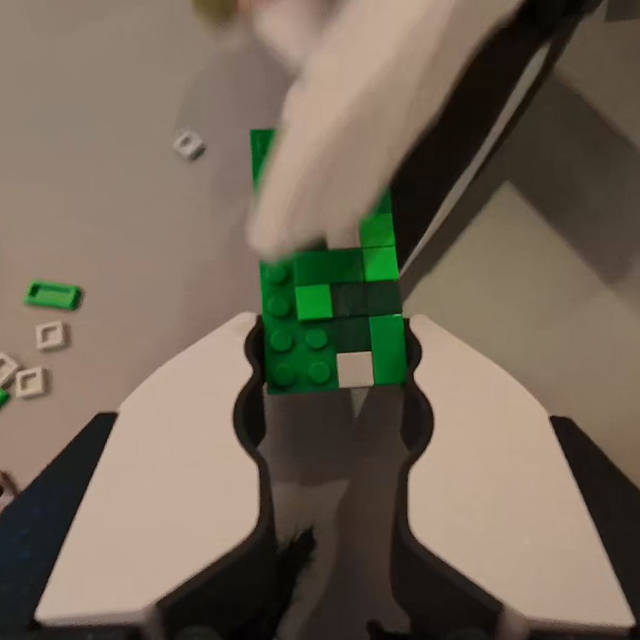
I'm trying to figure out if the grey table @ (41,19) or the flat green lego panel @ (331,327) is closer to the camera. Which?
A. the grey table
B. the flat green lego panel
B

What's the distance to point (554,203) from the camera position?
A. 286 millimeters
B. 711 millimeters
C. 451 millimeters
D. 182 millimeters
D

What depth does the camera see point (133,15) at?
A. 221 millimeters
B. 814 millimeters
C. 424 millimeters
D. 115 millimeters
A

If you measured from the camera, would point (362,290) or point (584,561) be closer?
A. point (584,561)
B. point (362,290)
A

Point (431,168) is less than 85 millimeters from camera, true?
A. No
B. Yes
A

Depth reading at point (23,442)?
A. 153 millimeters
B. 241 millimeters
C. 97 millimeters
A

